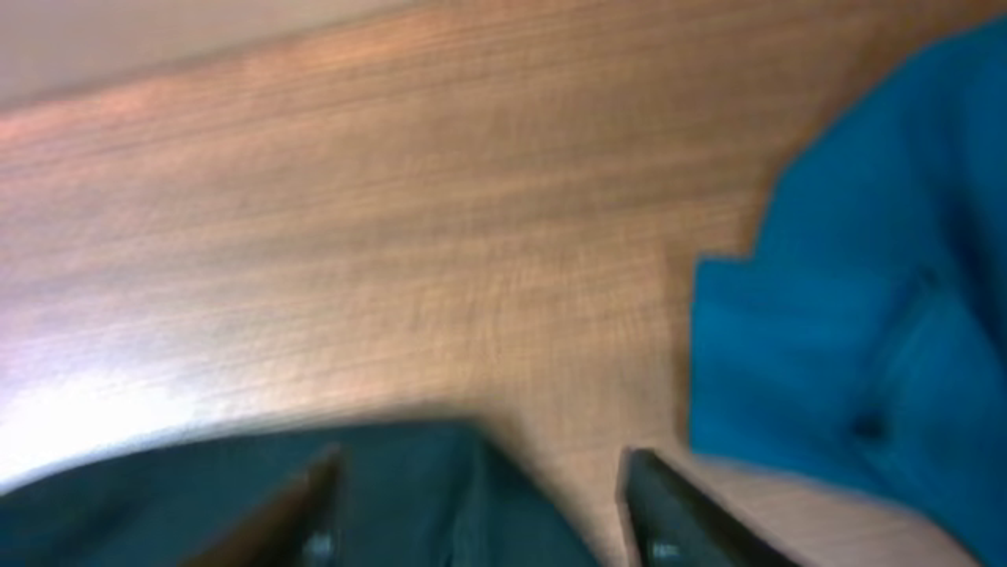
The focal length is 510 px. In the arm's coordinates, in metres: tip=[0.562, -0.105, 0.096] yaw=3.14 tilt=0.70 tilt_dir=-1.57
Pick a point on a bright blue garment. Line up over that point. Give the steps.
Bright blue garment: pixel (852, 322)
Where the gripper would land: (499, 445)
Error right in the picture ≈ 0.138 m
Error up in the picture ≈ 0.047 m
Picture right, in the arm's axes = (cos(yaw), sin(yaw)) = (cos(3.14), sin(3.14)) = (-1.000, 0.002)
Picture up, in the arm's axes = (-sin(yaw), cos(yaw)) = (-0.002, -1.000)
Move = error right · picture right + error up · picture up = 0.138 · (-1.000, 0.002) + 0.047 · (-0.002, -1.000) = (-0.138, -0.047) m
Goal = tip + move = (0.562, -0.105) + (-0.138, -0.047) = (0.424, -0.152) m
Distance to move = √((-0.138)² + (-0.047)²) = 0.146 m
Lined up before the move (within 0.02 m)? 0.146 ≥ 0.02, so no
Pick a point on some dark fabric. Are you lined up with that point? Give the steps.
Dark fabric: pixel (442, 506)
Where the gripper would land: (499, 445)
Error right in the picture ≈ -0.020 m
Error up in the picture ≈ -0.022 m
Picture right, in the arm's axes = (cos(yaw), sin(yaw)) = (cos(3.14), sin(3.14)) = (-1.000, 0.002)
Picture up, in the arm's axes = (-sin(yaw), cos(yaw)) = (-0.002, -1.000)
Move = error right · picture right + error up · picture up = -0.020 · (-1.000, 0.002) + (-0.022) · (-0.002, -1.000) = (0.020, 0.022) m
Goal = tip + move = (0.562, -0.105) + (0.020, 0.022) = (0.582, -0.083) m
Distance to move = √(0.020² + 0.022²) = 0.030 m
Lined up (within 0.02 m)? 0.030 ≥ 0.02, so no
